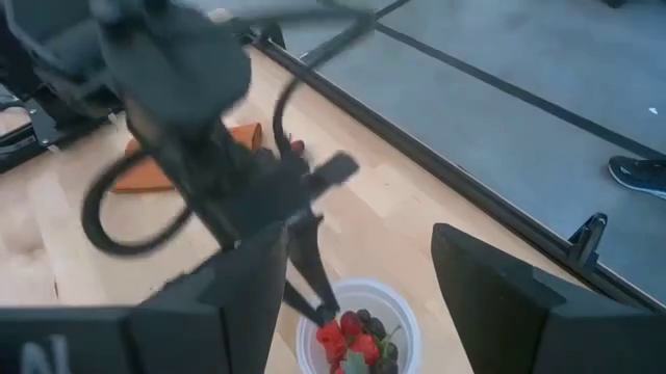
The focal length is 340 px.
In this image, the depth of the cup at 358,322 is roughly 321 millimeters.
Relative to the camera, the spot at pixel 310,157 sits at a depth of 516 millimeters.
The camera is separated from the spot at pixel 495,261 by 74 millimeters.
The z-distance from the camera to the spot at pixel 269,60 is 678 millimeters.
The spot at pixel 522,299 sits 61 millimeters from the camera.
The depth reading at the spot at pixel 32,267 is 454 millimeters.
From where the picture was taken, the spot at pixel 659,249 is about 1218 millimeters away.
